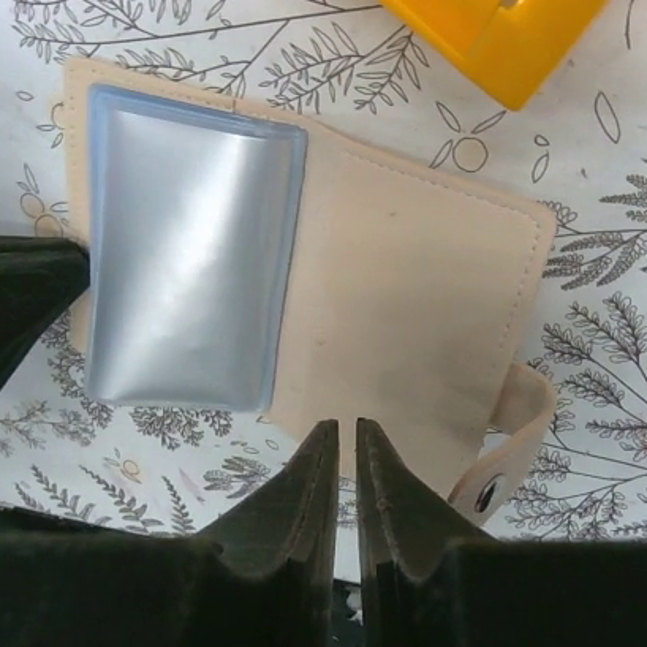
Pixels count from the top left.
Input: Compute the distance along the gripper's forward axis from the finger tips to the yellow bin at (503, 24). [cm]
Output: 3.6 centimeters
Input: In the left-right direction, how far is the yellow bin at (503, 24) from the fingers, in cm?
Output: 2.9 centimeters right
